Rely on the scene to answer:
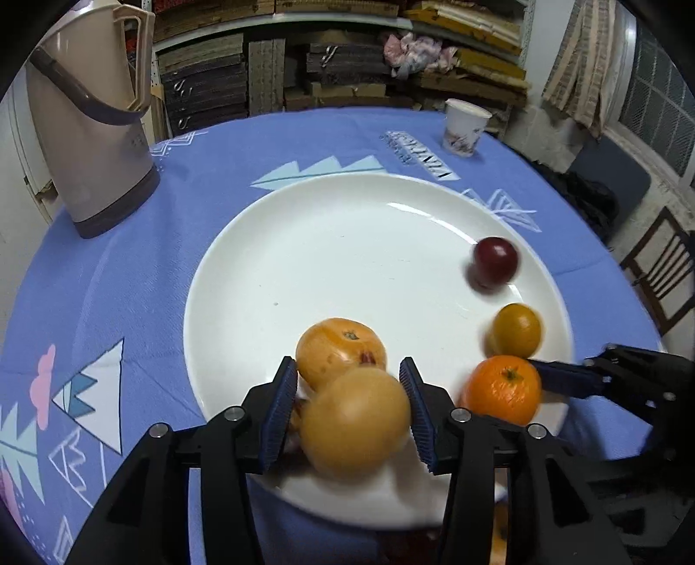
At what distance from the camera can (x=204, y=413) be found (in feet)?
0.333

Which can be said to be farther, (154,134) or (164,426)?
(154,134)

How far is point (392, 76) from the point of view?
0.888m

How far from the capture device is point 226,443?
0.063 meters

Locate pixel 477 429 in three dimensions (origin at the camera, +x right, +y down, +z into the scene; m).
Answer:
(0.040, 0.041, 0.069)

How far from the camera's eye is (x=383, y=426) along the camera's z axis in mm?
88

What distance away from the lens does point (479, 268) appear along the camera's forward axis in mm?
181

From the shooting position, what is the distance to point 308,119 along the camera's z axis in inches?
16.03

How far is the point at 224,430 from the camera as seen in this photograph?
0.222 feet

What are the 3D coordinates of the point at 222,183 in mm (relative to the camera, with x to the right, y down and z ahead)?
(-151, -135, 275)

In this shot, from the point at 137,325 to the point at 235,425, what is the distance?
163 millimetres

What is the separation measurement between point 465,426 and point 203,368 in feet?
0.395

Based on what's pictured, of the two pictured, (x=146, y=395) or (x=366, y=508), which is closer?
(x=366, y=508)

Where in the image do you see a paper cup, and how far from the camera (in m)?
[464,131], 0.323 m

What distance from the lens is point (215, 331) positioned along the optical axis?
0.140m

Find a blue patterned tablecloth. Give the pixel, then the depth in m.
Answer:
[130, 270], 0.194 m

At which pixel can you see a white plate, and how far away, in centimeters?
(348, 244), 21.0 centimeters

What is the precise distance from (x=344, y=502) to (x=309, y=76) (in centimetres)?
141.0

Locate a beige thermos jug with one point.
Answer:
[91,131]

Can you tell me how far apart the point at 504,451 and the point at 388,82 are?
141.1 centimetres

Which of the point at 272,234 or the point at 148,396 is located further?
the point at 272,234
